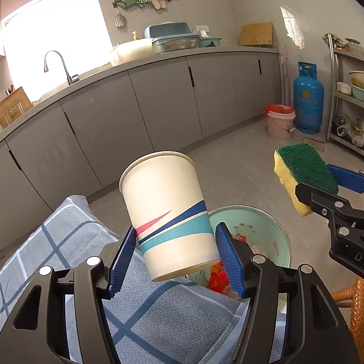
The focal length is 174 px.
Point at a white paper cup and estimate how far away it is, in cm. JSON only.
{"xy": [167, 210], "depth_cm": 11.0}
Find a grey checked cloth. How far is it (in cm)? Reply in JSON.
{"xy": [69, 251], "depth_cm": 25.2}
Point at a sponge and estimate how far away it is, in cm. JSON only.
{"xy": [303, 174], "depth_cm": 12.3}
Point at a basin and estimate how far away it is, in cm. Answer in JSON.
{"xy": [263, 227], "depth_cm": 35.1}
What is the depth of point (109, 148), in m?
1.02
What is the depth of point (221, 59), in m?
1.03
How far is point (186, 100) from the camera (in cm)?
109.4
